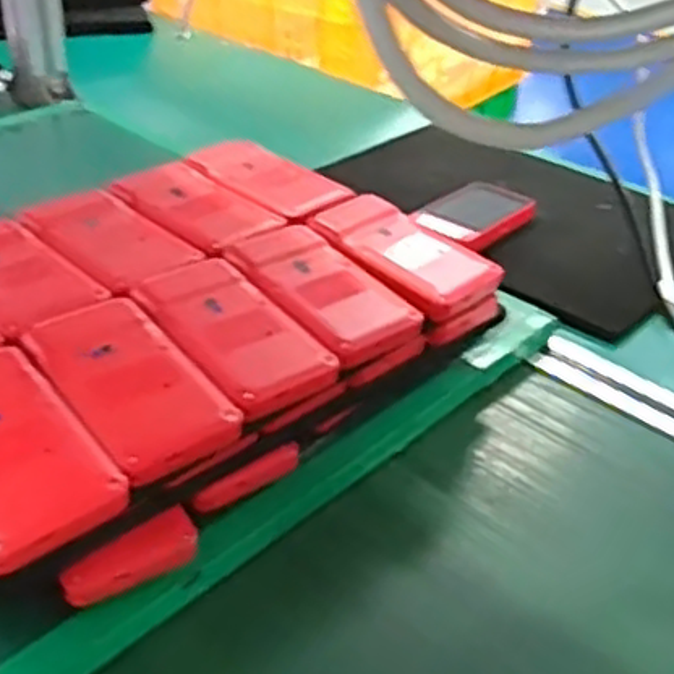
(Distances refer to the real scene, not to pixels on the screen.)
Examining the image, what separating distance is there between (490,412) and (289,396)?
19.0 centimetres

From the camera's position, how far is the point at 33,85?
1043 millimetres

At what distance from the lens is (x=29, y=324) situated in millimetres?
505

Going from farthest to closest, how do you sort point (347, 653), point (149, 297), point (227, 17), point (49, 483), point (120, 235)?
point (227, 17) → point (120, 235) → point (149, 297) → point (347, 653) → point (49, 483)

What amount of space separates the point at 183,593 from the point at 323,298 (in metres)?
0.173

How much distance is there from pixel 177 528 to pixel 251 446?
56 millimetres

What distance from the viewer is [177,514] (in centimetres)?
47.7

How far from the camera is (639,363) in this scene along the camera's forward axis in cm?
67.8

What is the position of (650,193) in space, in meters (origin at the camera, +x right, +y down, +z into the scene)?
(0.270, -0.123, 0.781)

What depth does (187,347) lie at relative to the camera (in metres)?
0.498

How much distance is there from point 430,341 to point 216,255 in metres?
0.140

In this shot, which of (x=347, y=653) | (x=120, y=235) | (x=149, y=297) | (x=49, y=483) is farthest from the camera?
(x=120, y=235)

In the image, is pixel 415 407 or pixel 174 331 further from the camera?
pixel 415 407

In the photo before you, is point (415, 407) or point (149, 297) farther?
point (415, 407)

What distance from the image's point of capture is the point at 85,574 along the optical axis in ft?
1.472

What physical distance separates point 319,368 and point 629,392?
26.6 cm

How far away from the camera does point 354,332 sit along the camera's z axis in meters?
0.518

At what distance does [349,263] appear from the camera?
57.2 cm

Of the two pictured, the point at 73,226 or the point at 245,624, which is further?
the point at 73,226

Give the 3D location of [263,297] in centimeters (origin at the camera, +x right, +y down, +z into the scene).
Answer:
(-4.1, -2.3, 53.6)

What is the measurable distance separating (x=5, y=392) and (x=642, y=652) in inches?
14.10

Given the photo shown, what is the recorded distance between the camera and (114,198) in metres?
0.628

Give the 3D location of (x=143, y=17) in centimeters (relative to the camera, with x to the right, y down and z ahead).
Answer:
(-28.0, -46.4, 134.3)
